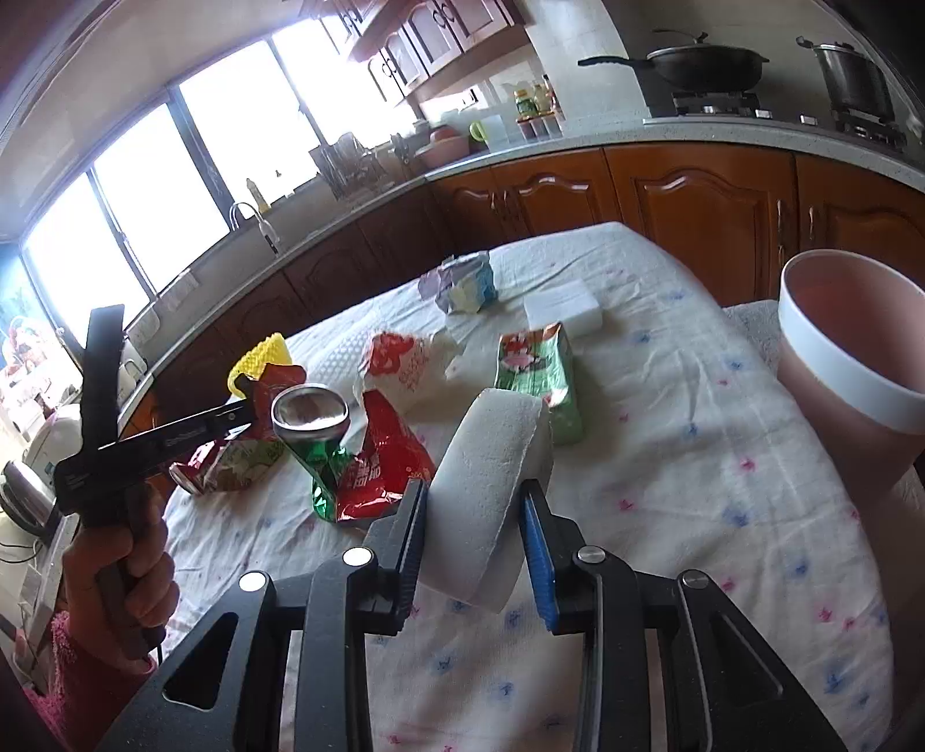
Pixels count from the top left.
the crumpled wrapper width (centimeters):
5
the red-white bag range from camera (centimeters):
26
nearest pick (the crumpled wrapper, the green can):
green can
closer to viewer the green carton vs the white foam block:
white foam block
measured distance the white foam block at column 485, row 469 to the crumpled wrapper at column 462, row 284 (centimeters):
25
